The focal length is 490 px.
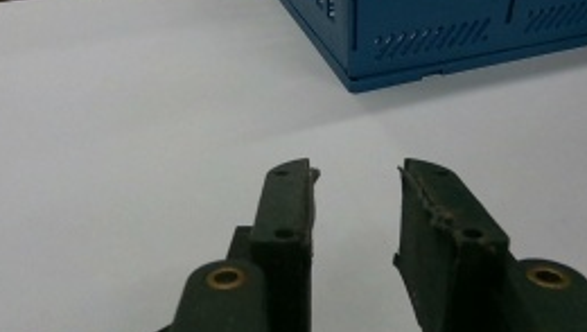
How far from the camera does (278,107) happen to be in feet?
0.768

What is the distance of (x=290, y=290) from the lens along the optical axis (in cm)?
7.5

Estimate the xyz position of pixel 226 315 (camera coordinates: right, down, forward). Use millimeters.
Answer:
(-8, 19, 62)

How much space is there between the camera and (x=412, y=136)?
0.687 ft

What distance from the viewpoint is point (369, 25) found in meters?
0.222

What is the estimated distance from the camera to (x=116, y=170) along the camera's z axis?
20.5 centimetres

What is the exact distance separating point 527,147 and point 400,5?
0.084 m

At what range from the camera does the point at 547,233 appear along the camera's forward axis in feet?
0.534

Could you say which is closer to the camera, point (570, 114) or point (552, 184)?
point (552, 184)

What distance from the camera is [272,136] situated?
0.216m

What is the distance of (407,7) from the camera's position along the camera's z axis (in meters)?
0.221

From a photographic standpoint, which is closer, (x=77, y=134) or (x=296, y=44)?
(x=77, y=134)

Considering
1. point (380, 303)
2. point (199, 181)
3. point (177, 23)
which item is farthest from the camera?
point (177, 23)

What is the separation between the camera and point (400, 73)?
0.241m

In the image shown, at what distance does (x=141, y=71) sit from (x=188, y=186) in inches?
4.23

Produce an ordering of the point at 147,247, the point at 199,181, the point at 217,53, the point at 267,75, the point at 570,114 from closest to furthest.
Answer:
the point at 147,247 → the point at 199,181 → the point at 570,114 → the point at 267,75 → the point at 217,53

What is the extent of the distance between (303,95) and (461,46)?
0.083 meters

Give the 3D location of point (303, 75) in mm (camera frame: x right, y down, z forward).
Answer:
(6, -47, 257)

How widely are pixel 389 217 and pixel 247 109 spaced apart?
94mm

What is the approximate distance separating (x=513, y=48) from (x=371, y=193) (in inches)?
5.14

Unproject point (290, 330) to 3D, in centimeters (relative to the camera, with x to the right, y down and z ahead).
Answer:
(0.0, 2.6, 7.7)

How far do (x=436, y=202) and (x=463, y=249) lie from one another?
0.57 inches

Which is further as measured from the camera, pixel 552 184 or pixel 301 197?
pixel 552 184
